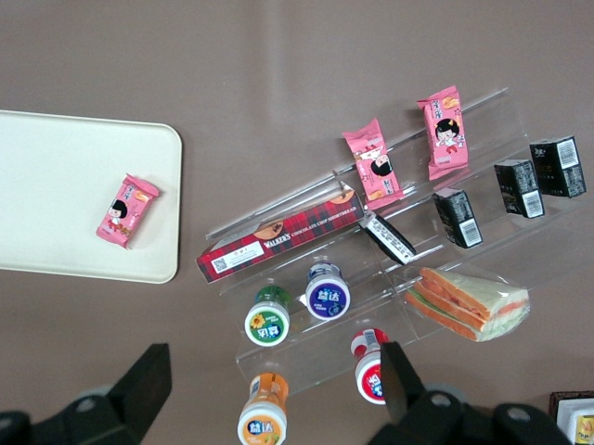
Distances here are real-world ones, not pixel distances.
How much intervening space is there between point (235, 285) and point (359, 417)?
1.121ft

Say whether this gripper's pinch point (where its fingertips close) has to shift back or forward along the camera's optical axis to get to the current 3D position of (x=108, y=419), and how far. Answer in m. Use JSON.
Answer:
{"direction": "back", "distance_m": 0.061}

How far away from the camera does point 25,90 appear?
0.573 m

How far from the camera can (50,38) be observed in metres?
0.561

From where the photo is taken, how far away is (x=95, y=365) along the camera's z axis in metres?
0.645

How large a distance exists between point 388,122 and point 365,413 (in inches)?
20.42

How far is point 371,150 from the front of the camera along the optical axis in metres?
0.511

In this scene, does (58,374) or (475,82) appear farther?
(58,374)

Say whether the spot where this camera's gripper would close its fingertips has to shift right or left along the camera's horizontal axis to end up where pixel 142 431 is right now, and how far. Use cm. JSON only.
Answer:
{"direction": "left", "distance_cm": 4.3}

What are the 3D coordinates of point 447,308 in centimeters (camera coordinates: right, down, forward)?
(16.1, 9.4, 39.2)

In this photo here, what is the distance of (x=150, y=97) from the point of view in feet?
1.876

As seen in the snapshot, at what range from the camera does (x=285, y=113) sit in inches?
22.53

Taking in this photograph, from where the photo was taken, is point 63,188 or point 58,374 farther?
point 58,374

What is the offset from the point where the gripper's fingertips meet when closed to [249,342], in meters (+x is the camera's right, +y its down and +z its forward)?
(-0.082, 0.158, 0.476)

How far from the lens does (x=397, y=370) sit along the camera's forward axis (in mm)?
114

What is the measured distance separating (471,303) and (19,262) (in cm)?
70.9

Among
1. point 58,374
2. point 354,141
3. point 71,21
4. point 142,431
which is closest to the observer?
point 142,431

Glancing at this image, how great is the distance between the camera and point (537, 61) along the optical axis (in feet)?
1.806

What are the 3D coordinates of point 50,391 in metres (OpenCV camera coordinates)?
(-0.463, 0.312, 0.655)

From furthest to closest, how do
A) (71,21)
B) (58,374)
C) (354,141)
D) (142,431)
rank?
(58,374) → (71,21) → (354,141) → (142,431)

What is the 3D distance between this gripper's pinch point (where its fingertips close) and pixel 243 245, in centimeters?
34.5

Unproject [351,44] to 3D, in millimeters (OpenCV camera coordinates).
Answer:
(78, -280, 554)

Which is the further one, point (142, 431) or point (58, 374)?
point (58, 374)

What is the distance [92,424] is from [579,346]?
77.6cm

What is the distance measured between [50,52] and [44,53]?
11 mm

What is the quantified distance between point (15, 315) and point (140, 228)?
0.288 m

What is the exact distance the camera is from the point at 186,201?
596 millimetres
